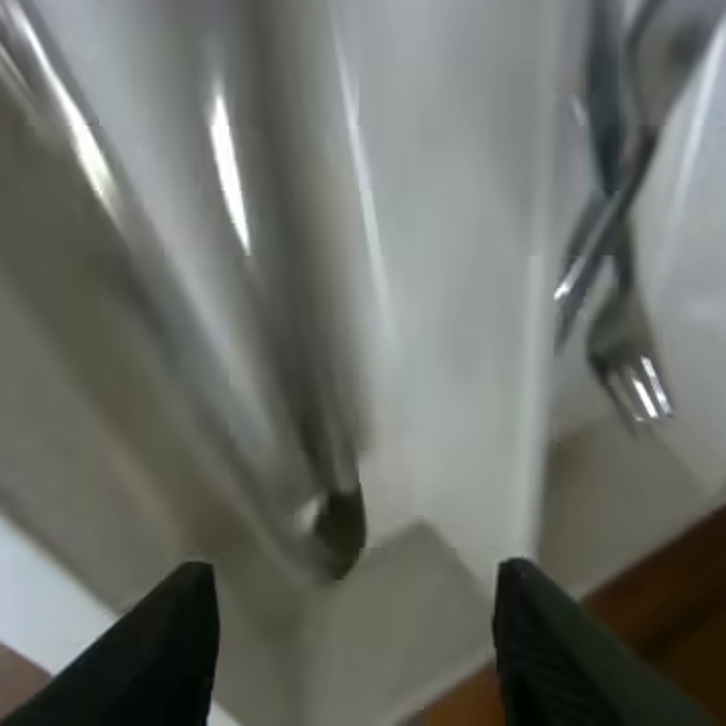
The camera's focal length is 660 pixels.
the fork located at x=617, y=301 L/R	Right.
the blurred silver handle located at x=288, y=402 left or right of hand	Left.
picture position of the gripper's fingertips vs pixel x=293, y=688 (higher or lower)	Higher.
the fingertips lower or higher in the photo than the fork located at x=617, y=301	Lower.
